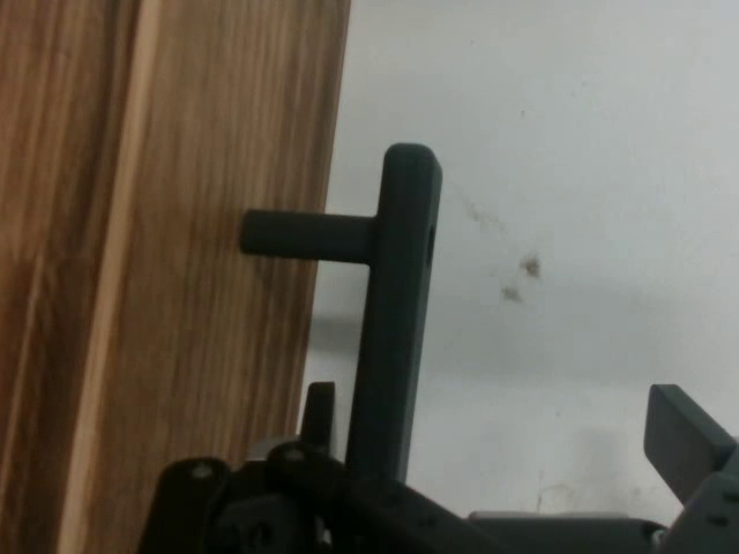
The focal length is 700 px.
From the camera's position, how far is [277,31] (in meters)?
0.213

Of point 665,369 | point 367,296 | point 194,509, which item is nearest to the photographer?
point 194,509

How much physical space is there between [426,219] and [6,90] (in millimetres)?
101

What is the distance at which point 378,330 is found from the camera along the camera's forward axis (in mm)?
180

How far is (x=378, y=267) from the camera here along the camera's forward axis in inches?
7.21

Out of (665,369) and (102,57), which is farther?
(665,369)

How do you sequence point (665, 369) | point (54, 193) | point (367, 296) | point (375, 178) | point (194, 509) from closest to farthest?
1. point (194, 509)
2. point (54, 193)
3. point (367, 296)
4. point (665, 369)
5. point (375, 178)

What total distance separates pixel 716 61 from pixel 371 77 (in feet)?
0.394

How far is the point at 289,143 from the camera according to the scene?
22.8cm

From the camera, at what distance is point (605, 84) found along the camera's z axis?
0.801 feet

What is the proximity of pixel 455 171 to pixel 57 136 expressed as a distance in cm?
14.8

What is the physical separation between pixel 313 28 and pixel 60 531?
0.172 m

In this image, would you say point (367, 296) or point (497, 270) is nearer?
point (367, 296)

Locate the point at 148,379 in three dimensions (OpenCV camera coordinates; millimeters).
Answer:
(-53, 24, 166)

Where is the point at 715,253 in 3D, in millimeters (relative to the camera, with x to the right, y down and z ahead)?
(112, -7, 229)

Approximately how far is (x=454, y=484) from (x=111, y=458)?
0.129m

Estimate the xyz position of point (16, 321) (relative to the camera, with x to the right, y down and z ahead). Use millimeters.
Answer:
(-70, 9, 140)

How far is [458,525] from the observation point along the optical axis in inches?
3.94

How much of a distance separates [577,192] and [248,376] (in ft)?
0.420

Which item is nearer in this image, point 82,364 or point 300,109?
point 82,364

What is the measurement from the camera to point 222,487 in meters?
0.117

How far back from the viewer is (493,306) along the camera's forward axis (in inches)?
9.75

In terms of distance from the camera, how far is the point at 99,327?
151 mm
